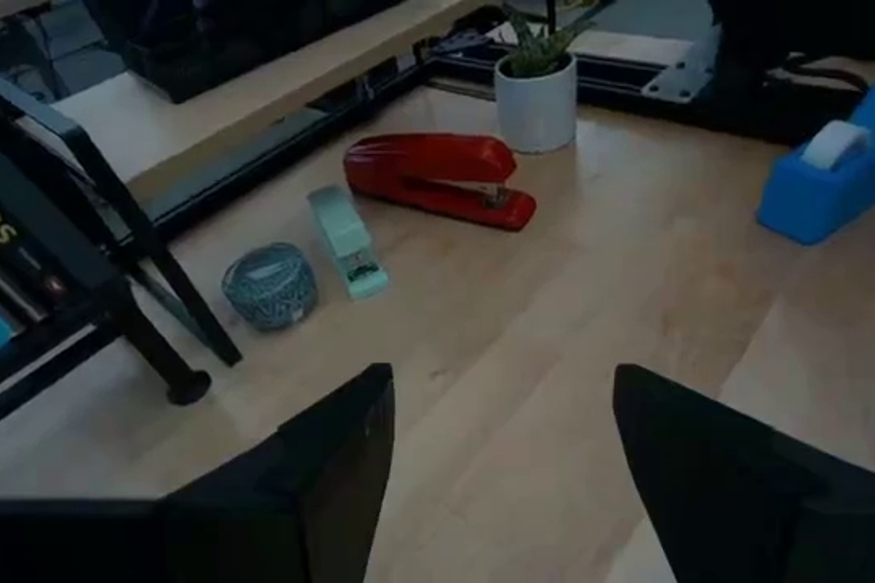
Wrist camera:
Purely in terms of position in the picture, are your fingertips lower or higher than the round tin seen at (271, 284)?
In the picture, the fingertips appear lower than the round tin seen at (271, 284).
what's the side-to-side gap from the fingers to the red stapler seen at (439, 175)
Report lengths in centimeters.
Centering the tool tip on the red stapler seen at (439, 175) calls for a sideways translation of 2.4 cm to the left.
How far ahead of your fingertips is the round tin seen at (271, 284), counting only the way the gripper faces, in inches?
The fingertips would draw level with the round tin seen at (271, 284) after a forward move of 9.8 in.
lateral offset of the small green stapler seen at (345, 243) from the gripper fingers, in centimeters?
To line the gripper up with the small green stapler seen at (345, 243), it needs to move 8.9 cm to the left.
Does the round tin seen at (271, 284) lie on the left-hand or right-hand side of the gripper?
In this image, the round tin seen at (271, 284) sits on the gripper's left.
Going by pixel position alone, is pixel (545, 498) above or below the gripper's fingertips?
In the photo, pixel (545, 498) is below the gripper's fingertips.
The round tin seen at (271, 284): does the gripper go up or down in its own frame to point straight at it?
In the gripper frame, the vertical direction toward the round tin seen at (271, 284) is down.
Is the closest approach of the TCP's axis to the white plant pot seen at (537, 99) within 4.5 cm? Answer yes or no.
No.
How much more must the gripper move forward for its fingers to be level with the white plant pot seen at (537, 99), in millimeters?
In the pointing direction, the distance still to close between the jaws and the white plant pot seen at (537, 99) is 397 mm.
